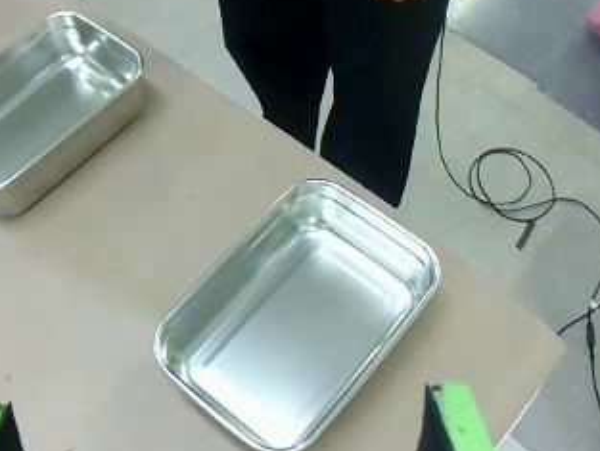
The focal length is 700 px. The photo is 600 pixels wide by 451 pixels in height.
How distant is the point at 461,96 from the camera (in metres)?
1.869

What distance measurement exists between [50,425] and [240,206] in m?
0.227

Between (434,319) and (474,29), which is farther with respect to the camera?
(474,29)

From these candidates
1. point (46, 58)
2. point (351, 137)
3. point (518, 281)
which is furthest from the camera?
point (518, 281)

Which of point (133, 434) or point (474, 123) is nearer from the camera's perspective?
point (133, 434)

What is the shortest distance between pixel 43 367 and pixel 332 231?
0.247 meters

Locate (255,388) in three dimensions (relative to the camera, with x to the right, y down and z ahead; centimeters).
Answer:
(-3.0, 11.6, 49.1)

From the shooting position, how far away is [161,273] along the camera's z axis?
528 mm

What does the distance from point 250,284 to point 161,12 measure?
5.295 feet

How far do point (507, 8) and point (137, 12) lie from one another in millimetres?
1117

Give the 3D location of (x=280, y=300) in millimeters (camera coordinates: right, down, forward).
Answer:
(-14, 57, 530)

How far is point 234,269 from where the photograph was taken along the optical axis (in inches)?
20.20

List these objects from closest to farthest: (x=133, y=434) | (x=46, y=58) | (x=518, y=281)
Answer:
1. (x=133, y=434)
2. (x=46, y=58)
3. (x=518, y=281)

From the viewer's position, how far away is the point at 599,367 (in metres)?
1.467

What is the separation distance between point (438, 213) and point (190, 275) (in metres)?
1.205

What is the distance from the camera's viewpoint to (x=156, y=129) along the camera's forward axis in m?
0.598

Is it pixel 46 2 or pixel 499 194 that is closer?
pixel 46 2

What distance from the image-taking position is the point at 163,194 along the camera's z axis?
0.564 metres

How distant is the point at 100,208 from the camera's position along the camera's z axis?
554 mm

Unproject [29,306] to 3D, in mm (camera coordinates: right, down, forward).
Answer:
(-207, 61, 508)

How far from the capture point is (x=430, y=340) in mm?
505

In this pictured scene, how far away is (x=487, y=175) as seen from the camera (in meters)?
1.721

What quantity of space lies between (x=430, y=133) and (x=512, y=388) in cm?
139.9
